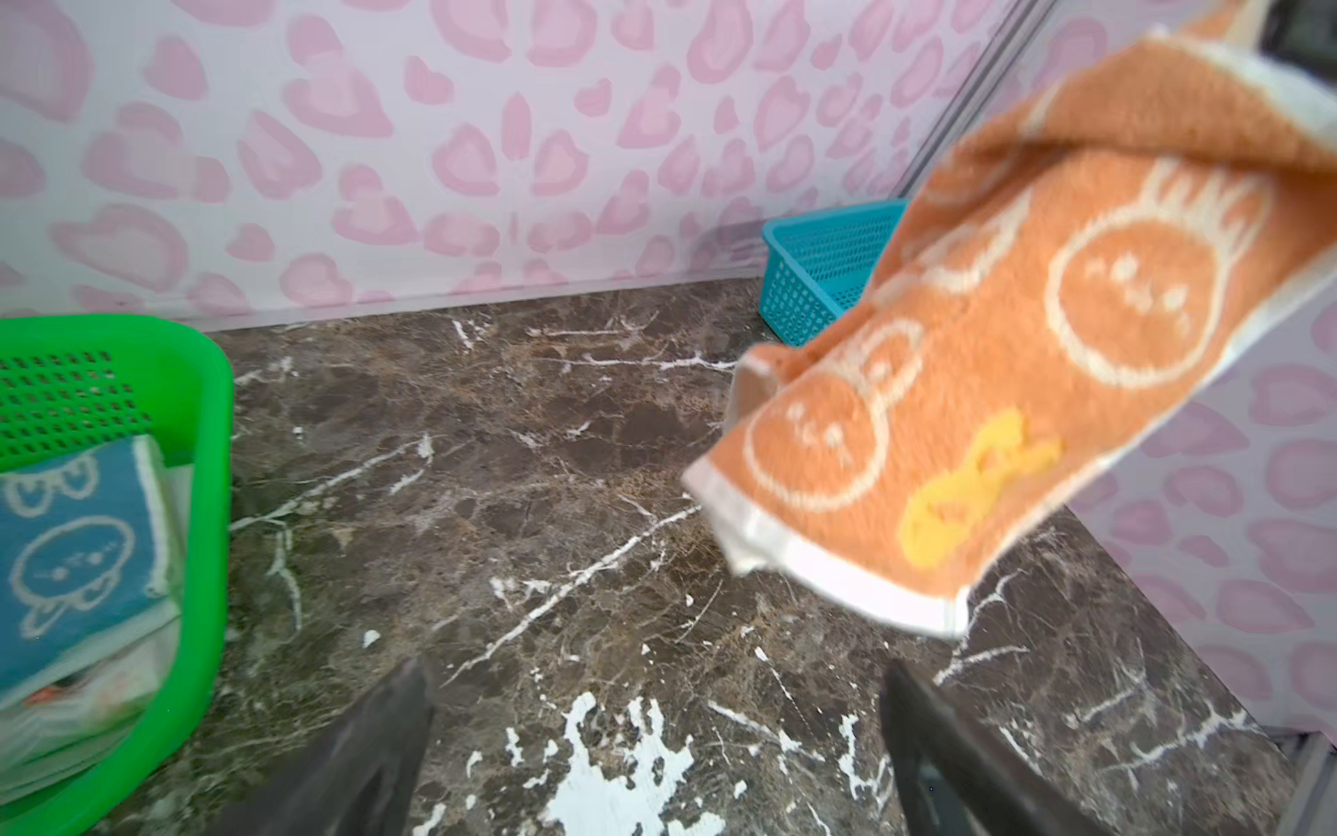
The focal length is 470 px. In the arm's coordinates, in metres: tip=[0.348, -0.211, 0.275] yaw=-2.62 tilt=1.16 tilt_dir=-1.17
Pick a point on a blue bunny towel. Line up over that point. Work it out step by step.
Blue bunny towel: at (104, 561)
Where the gripper would land: (535, 778)
Error right in the image ~ -0.257 m
Error up in the image ~ 0.090 m
Image right, in the arm's axes = (cos(yaw), sin(yaw)) = (cos(-2.62), sin(-2.62)) = (-0.867, -0.498)
Image up, in the arm's axes = (-sin(yaw), cos(yaw)) = (0.498, -0.867)
Move = error right * image right + error up * image up = -0.257 * (-0.867, -0.498) + 0.090 * (0.498, -0.867) = (0.268, 0.050) m
Target = tip + move = (0.348, -0.211) + (0.268, 0.050) = (0.616, -0.161) m
Length of the move = sqrt(0.268**2 + 0.050**2) = 0.273 m
Lined up before moving (within 0.02 m)? 0.273 >= 0.02, so no
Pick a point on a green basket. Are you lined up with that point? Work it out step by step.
Green basket: at (99, 378)
Where the gripper would land: (535, 778)
Error right in the image ~ -0.305 m
Error up in the image ~ 0.189 m
Image right, in the arm's axes = (cos(yaw), sin(yaw)) = (cos(-2.62), sin(-2.62)) = (-0.867, -0.498)
Image up, in the arm's axes = (-sin(yaw), cos(yaw)) = (0.498, -0.867)
Move = error right * image right + error up * image up = -0.305 * (-0.867, -0.498) + 0.189 * (0.498, -0.867) = (0.359, -0.012) m
Target = tip + move = (0.348, -0.211) + (0.359, -0.012) = (0.707, -0.223) m
Length of the move = sqrt(0.359**2 + (-0.012)**2) = 0.359 m
Lined up (within 0.02 m)? 0.359 >= 0.02, so no
